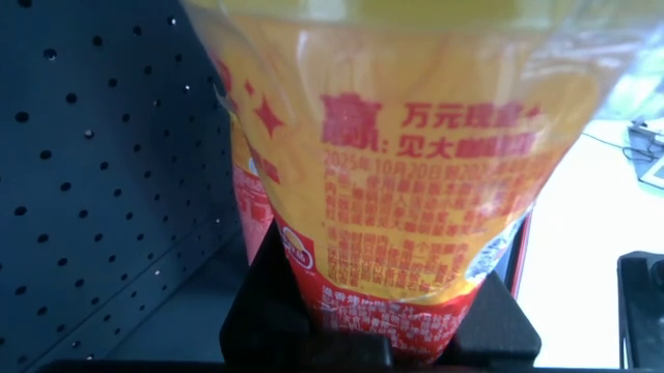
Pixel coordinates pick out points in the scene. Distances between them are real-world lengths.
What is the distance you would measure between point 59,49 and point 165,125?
0.082 metres

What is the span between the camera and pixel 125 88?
0.217m

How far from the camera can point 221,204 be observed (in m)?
0.345

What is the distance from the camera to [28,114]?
17.5 cm

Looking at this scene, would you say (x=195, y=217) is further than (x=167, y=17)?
Yes

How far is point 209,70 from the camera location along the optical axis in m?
0.274

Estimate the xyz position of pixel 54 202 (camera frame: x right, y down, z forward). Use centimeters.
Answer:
(-16.6, 0.7, 20.1)

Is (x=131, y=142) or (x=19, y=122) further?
(x=131, y=142)

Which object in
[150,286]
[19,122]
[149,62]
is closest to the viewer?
[19,122]

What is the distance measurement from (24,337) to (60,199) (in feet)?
0.302

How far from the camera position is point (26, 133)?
0.177 meters

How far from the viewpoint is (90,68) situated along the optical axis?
0.195 m

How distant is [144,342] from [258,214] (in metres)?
0.162

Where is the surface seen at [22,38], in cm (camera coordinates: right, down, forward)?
(-15.0, -7.3, 16.3)

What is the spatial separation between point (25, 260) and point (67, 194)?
43 mm

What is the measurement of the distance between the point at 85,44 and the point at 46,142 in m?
0.059

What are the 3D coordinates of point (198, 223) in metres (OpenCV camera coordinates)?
(-0.129, 0.030, 0.324)

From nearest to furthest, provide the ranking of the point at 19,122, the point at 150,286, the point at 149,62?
the point at 19,122 < the point at 149,62 < the point at 150,286

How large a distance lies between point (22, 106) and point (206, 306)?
22.0 cm

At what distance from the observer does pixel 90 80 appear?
0.197m

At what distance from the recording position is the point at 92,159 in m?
0.213

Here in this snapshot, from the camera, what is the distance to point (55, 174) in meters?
0.196
